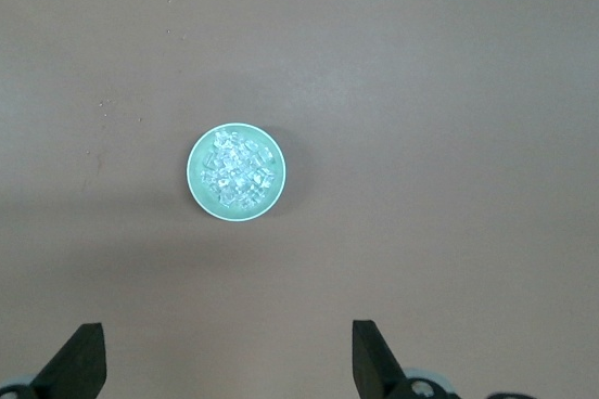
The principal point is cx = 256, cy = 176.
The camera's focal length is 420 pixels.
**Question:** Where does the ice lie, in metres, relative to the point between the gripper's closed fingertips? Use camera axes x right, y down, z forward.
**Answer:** (-0.015, -0.068, 0.438)

